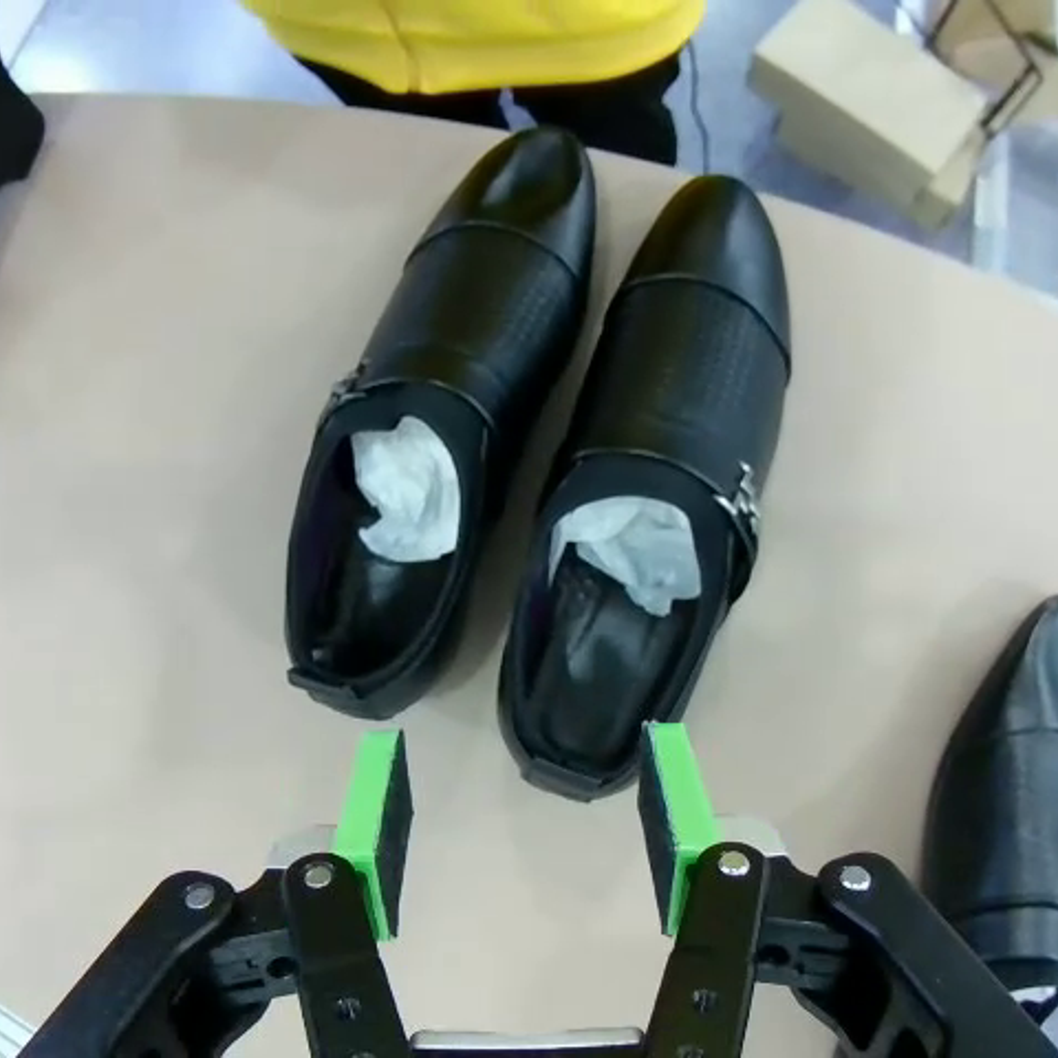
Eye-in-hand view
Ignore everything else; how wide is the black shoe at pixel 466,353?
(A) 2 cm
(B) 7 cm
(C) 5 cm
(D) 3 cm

B

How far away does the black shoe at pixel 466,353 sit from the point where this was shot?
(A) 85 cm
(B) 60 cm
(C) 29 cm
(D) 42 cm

C

